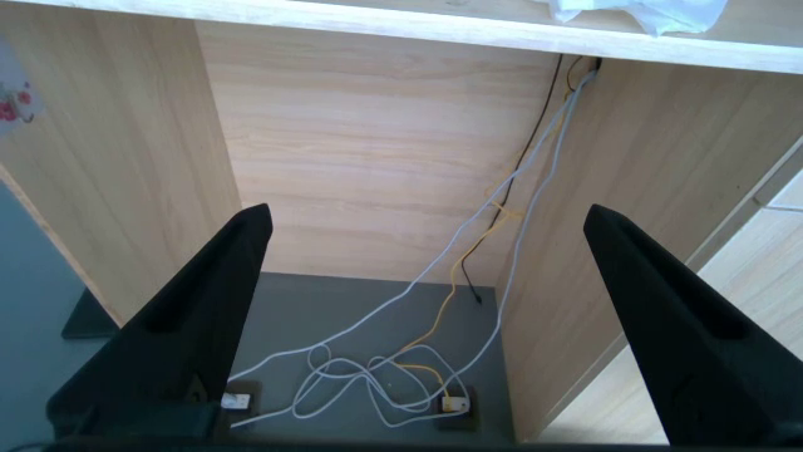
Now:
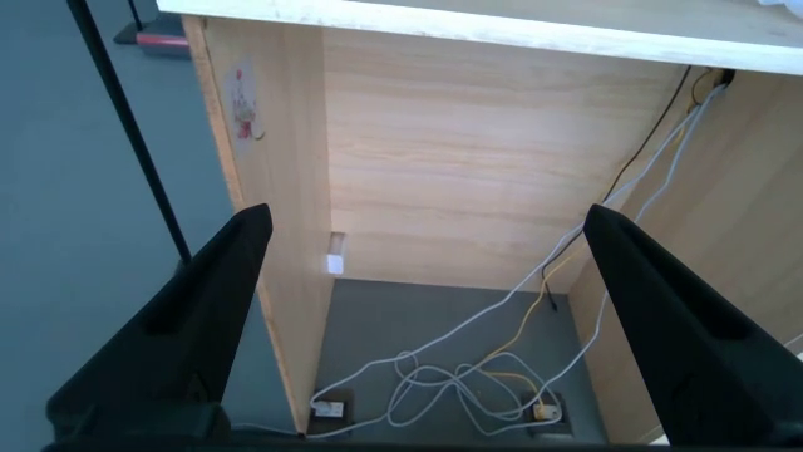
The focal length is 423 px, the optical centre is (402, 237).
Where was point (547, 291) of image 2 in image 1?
[469, 284]
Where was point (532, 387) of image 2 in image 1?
[439, 378]
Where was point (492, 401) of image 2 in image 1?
[401, 392]
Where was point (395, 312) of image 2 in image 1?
[316, 304]
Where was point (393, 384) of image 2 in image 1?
[302, 376]
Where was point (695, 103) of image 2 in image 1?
[570, 90]
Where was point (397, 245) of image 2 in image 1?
[313, 237]
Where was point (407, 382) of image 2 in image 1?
[316, 374]
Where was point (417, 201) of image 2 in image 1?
[323, 193]
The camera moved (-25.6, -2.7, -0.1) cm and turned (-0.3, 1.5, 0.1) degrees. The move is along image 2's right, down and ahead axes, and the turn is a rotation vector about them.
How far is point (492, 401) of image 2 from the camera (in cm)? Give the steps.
Same point in image 1: (401, 392)
Lens distortion: small
Without the rotation = (401, 392) rotated by (0.3, -1.5, -0.1) degrees = (390, 390)
Disparity in x = 390 − 492 = -102 px
Pixels from centre = 390 − 402 = -12 px
Depth = (focal length × move right − pixels from centre × move ahead) / disparity = (423 × (-25.6) − (-12) × (-0.1)) / (-102) = (-10828.8 − 1.2) / (-102) = -10830 / (-102) = 106.2 cm
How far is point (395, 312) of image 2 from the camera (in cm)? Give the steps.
Same point in image 1: (316, 304)
Lens distortion: small
Without the rotation = (316, 304) rotated by (0.3, -1.5, -0.1) degrees = (305, 302)
Disparity in x = 305 − 395 = -90 px
Pixels from centre = 305 − 402 = -97 px
Depth = (focal length × move right − pixels from centre × move ahead) / disparity = (423 × (-25.6) − (-97) × (-0.1)) / (-90) = (-10828.8 − 9.7) / (-90) = -10838.5 / (-90) = 120.4 cm
